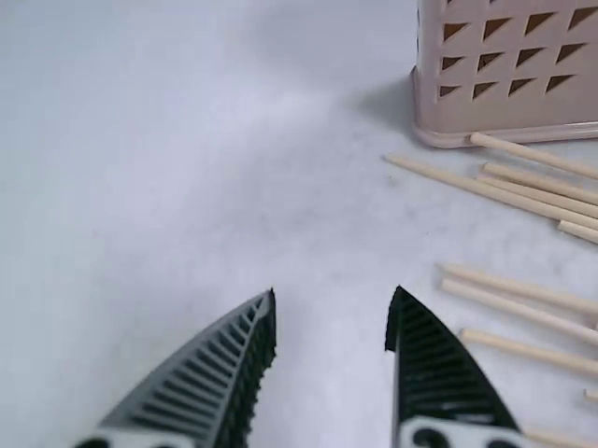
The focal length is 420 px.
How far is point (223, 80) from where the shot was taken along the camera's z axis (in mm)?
285

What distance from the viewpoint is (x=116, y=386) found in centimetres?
19.8

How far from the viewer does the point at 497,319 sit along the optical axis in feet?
0.584

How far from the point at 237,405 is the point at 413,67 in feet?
0.740

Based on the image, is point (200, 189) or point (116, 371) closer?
point (116, 371)

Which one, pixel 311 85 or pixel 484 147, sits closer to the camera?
pixel 484 147

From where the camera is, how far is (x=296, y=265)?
209mm

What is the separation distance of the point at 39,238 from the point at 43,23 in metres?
0.231

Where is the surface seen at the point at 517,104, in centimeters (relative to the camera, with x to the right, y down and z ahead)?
(10.2, -5.7, 19.9)

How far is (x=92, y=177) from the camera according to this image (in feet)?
0.875

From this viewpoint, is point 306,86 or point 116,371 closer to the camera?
point 116,371

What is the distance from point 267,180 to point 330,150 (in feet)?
0.129

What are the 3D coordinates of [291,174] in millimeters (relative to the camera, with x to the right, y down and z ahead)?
(-5, -29, 237)

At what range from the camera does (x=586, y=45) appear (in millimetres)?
170

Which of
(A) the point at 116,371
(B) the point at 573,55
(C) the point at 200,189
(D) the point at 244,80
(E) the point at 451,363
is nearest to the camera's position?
(E) the point at 451,363

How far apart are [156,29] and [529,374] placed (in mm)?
335

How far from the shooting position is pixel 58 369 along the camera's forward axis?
0.209 meters

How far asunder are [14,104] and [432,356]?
356 millimetres

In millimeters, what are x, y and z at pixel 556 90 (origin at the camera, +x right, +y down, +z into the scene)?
(116, -61, 191)

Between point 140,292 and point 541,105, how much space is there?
0.218 meters

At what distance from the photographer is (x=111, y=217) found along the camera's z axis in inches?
9.78

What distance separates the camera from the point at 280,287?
20.5 centimetres

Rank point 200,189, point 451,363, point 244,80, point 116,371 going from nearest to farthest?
point 451,363 < point 116,371 < point 200,189 < point 244,80
